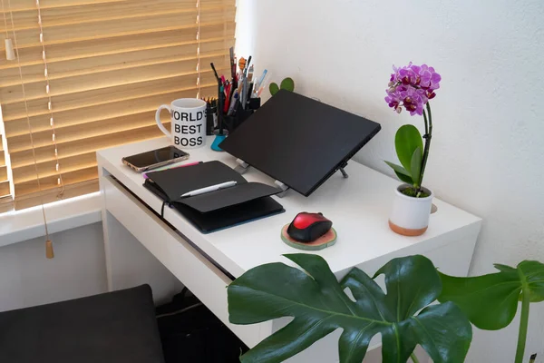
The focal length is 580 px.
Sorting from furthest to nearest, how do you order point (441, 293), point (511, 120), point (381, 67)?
1. point (381, 67)
2. point (511, 120)
3. point (441, 293)

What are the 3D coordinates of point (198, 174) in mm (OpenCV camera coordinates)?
(-150, -14, 1187)

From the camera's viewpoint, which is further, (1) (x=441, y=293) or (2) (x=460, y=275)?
(2) (x=460, y=275)

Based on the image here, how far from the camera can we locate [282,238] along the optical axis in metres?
1.00

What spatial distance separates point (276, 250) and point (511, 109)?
18.9 inches

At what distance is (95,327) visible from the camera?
46.4 inches

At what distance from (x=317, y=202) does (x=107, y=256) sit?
2.09ft

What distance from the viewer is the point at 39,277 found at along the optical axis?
57.7 inches

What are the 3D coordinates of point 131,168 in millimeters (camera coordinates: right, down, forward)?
(-307, -29, 1270)

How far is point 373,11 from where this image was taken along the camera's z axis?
4.05 ft

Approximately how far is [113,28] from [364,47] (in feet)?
1.96

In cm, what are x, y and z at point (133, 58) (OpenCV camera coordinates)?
(-34, -31, 145)

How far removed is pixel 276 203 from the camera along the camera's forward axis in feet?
3.66

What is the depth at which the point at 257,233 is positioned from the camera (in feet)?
3.36

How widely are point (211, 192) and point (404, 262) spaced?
0.44 m

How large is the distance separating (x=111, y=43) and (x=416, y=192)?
828mm

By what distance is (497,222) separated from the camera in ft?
3.59

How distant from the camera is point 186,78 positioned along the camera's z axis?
61.4 inches

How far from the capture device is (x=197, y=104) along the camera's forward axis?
1396 mm

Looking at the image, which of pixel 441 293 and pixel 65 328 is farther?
pixel 65 328

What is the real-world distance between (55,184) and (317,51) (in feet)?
2.36

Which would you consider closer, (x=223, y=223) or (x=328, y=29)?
(x=223, y=223)

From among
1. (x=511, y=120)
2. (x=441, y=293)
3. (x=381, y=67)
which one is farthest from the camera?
(x=381, y=67)
